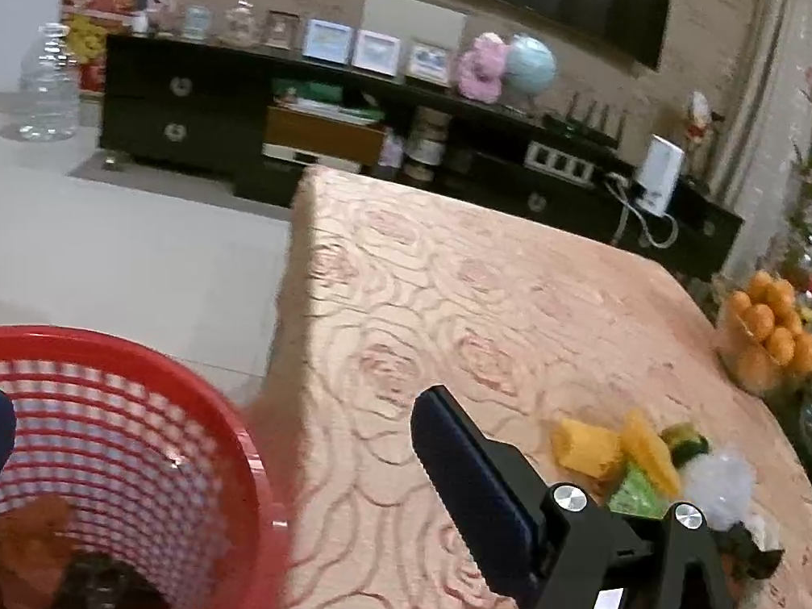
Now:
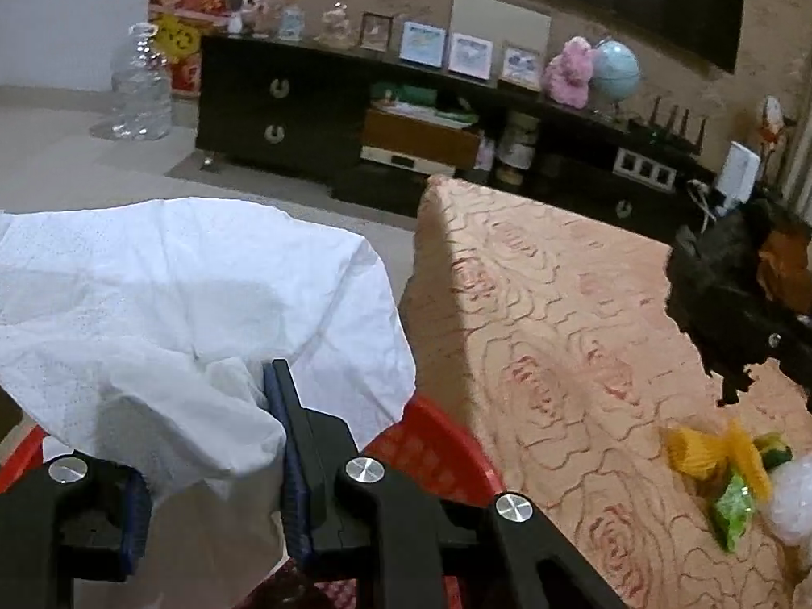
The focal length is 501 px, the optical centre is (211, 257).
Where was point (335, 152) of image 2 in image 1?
[238, 150]
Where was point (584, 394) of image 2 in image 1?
[447, 383]
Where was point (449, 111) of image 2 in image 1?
[354, 108]
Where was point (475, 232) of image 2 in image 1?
[344, 220]
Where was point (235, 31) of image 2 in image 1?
[141, 30]
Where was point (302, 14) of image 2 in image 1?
[209, 13]
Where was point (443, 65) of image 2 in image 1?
[348, 62]
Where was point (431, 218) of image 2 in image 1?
[303, 208]
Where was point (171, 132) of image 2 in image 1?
[78, 132]
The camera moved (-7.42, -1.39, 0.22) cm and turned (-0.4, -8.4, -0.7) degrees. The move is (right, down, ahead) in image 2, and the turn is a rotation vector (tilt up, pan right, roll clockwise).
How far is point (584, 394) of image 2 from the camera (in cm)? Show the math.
In image 1: (447, 383)
Lens distortion: too large to triangulate
Estimated depth ≈ 30.2 cm
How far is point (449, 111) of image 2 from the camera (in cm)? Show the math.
In image 1: (354, 108)
Lens distortion: too large to triangulate
Estimated depth ≈ 131.8 cm
